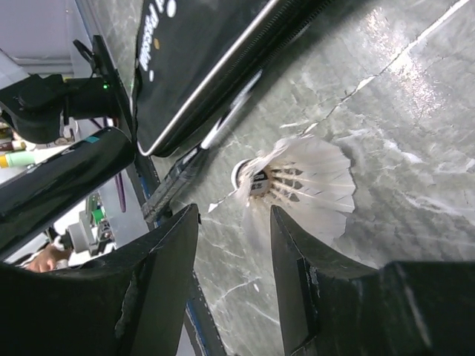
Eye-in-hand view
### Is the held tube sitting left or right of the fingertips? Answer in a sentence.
That's left.

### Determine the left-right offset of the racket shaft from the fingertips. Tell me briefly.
Approximately 17mm to the left.

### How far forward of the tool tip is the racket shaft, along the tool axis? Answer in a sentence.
The racket shaft is 93mm ahead.

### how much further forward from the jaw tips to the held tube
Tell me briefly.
145mm along the approach axis.

